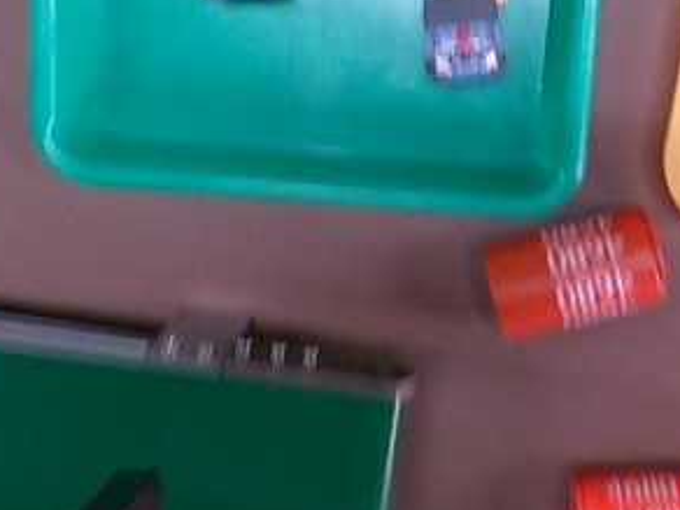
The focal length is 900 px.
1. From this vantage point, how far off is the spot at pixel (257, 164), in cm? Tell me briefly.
About 43 cm from the camera.
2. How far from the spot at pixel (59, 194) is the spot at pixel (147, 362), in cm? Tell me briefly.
About 11 cm apart.
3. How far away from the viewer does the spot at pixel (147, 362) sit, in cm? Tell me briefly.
It's roughly 40 cm from the lens.
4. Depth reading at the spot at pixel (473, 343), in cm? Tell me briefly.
46 cm or so.
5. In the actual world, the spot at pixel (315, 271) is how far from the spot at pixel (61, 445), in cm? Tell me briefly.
Around 13 cm, point to point.
